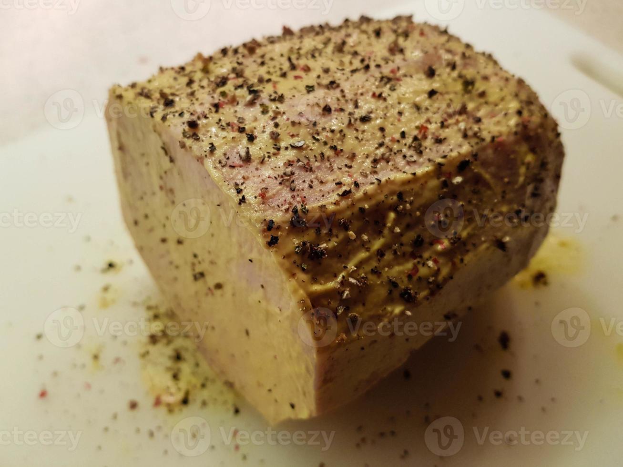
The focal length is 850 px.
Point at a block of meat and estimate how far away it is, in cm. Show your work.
Location: (331, 197)
Endpoints: (137, 247), (558, 141)
Apparent size = √((558 - 137)² + (247 - 141)²) = 434 px
Actual size ≈ 13.0 cm
Depth = focal length · actual size / apparent size = 850 · 13.0 / 434 = 25.5 cm
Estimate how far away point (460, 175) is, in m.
0.251
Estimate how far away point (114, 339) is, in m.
0.304
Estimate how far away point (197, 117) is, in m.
0.255
